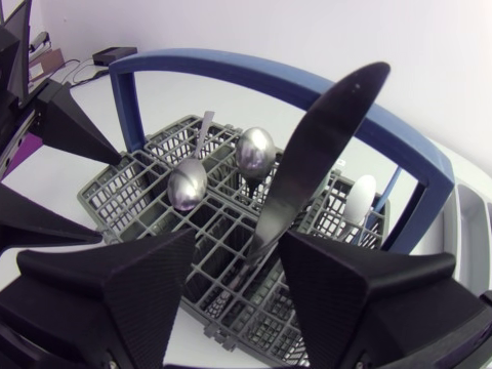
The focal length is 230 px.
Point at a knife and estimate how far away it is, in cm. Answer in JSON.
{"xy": [316, 144], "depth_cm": 6.8}
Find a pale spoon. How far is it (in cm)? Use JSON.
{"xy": [362, 195], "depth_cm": 13.6}
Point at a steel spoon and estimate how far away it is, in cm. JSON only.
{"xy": [188, 187], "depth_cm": 15.8}
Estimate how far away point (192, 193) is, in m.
0.157
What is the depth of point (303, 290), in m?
0.086
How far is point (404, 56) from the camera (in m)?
0.400
